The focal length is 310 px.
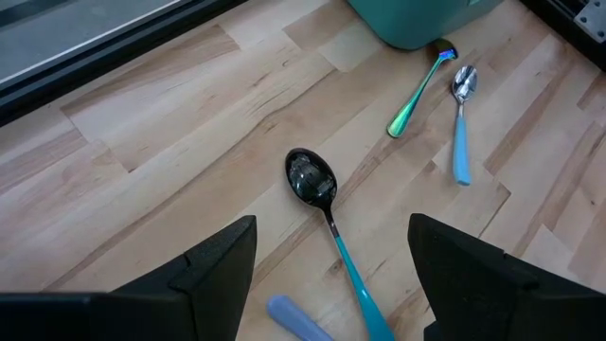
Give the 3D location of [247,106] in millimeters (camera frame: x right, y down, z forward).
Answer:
(-57, -66, 304)

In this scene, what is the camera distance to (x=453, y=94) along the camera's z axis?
1.185ft

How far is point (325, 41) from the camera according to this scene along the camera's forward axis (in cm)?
35.1

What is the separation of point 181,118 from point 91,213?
10.9cm

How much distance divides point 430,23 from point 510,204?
210mm

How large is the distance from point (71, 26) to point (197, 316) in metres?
0.343

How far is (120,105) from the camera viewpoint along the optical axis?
27.9cm

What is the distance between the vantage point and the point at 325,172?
0.922 feet

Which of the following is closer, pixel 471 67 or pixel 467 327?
pixel 467 327

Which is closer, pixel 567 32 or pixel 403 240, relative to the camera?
pixel 403 240

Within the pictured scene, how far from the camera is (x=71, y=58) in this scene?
27.0 centimetres

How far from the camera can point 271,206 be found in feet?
0.900

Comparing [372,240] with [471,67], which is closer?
[372,240]

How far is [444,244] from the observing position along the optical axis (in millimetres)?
83

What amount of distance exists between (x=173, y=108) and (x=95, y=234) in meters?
0.126

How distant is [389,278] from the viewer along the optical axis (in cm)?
27.3

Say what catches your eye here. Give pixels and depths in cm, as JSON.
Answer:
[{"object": "blue handle", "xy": [358, 285], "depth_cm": 25.8}]

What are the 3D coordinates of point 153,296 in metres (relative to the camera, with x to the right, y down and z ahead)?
(-0.025, 0.020, 0.050)
